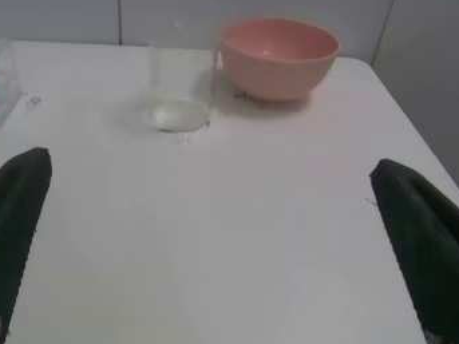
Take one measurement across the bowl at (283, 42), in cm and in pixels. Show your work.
Real size ≈ 12.7 cm
Opposite edges: (220, 55), (331, 64)
Size in pixels = sqrt((331 - 220)^2 + (64 - 55)^2) = 111 px
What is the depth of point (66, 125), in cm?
49.7
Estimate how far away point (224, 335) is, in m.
0.295
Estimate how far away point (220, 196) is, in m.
0.410
